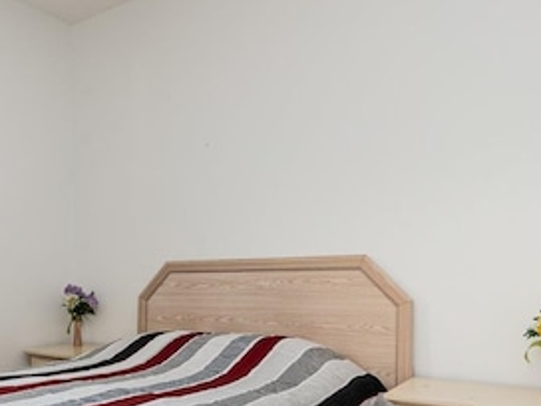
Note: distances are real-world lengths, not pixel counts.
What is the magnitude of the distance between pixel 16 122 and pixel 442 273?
8.49 feet

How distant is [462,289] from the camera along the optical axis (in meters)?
2.49

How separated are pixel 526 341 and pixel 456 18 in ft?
4.48

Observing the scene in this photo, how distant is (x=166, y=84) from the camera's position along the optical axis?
3.41m

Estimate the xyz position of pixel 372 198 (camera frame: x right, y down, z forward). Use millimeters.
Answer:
(448, -2, 2728)

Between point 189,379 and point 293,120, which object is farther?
point 293,120

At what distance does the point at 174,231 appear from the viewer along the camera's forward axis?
3.26 metres

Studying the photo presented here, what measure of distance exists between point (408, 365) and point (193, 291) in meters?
1.22

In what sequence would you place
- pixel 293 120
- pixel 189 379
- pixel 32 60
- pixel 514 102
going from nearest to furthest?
1. pixel 189 379
2. pixel 514 102
3. pixel 293 120
4. pixel 32 60

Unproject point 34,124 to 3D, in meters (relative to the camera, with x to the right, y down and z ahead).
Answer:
(-1.53, -0.50, 3.48)

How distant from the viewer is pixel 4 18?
133 inches

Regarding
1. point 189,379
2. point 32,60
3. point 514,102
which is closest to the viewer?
point 189,379

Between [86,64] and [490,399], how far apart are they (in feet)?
10.2

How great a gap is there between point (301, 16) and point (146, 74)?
3.36 ft

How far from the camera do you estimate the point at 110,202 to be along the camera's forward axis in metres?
3.52

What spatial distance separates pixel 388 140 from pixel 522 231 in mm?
686

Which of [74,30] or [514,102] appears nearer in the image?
[514,102]

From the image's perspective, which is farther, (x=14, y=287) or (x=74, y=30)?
(x=74, y=30)

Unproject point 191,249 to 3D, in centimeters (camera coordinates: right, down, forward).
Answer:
(-47, 28, 318)

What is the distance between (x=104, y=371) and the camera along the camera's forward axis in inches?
87.0

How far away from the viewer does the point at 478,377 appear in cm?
239

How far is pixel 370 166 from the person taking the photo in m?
2.76

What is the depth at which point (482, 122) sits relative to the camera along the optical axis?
255cm
